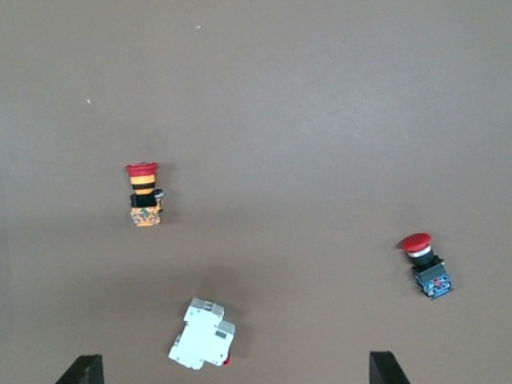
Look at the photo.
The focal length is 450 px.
- Can you estimate how wide the white boxy circuit breaker actually is?
- 6.3 centimetres
- distance camera the white boxy circuit breaker
- 56.3 centimetres
- What's the distance between the striped orange-and-red button switch near (145, 188) and the white boxy circuit breaker near (202, 335)?
- 19.6 centimetres
